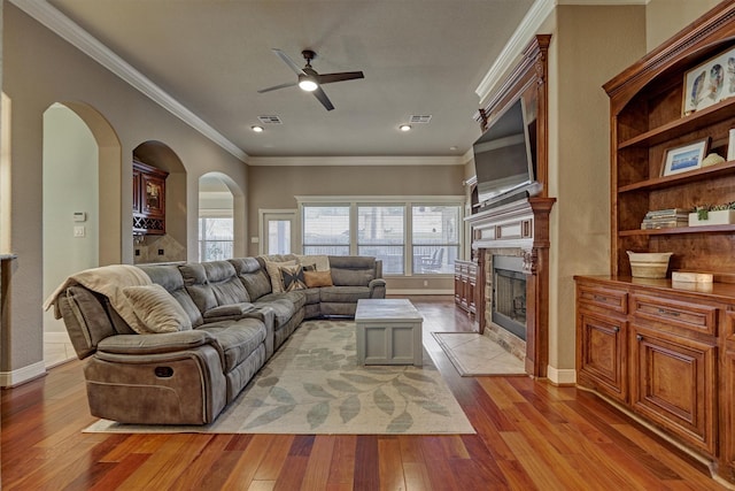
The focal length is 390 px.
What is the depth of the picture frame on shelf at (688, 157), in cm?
272.2
